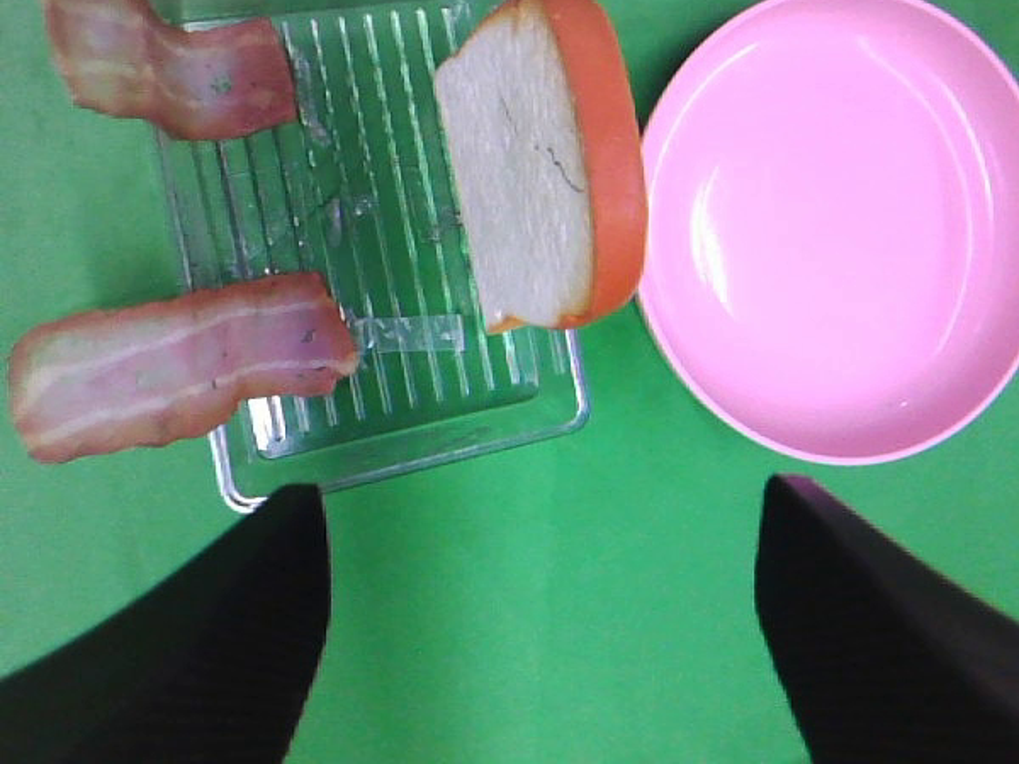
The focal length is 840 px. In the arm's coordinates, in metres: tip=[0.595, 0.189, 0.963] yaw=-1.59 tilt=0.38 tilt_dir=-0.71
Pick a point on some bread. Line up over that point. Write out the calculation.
Bread: pixel (534, 94)
Spot straight below the gripper: (390, 353)
Error right in the image ≈ 0.033 m
Error up in the image ≈ 0.089 m
Image right, in the arm's axes = (cos(yaw), sin(yaw)) = (cos(-1.59), sin(-1.59)) = (-0.019, -1.000)
Image up, in the arm's axes = (-sin(yaw), cos(yaw)) = (1.000, -0.019)
Move = error right × image right + error up × image up = 0.033 × (-0.019, -1.000) + 0.089 × (1.000, -0.019) = (0.088, -0.035) m
New position = tip + move = (0.595, 0.189) + (0.088, -0.035) = (0.683, 0.154) m
Length of the move = √(0.088² + (-0.035)²) = 0.095 m
Lined up before moving (within 0.02 m)? 0.095 ≥ 0.02, so no
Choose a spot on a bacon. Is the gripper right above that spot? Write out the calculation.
Bacon: pixel (148, 374)
Spot straight below the gripper: (390, 353)
Error right in the image ≈ -0.080 m
Error up in the image ≈ 0.001 m
Image right, in the arm's axes = (cos(yaw), sin(yaw)) = (cos(-1.59), sin(-1.59)) = (-0.019, -1.000)
Image up, in the arm's axes = (-sin(yaw), cos(yaw)) = (1.000, -0.019)
Move = error right × image right + error up × image up = -0.080 × (-0.019, -1.000) + 0.001 × (1.000, -0.019) = (0.003, 0.080) m
New position = tip + move = (0.595, 0.189) + (0.003, 0.080) = (0.598, 0.269) m
Length of the move = √(0.003² + 0.080²) = 0.080 m
Lined up (within 0.02 m)? 0.080 ≥ 0.02, so no
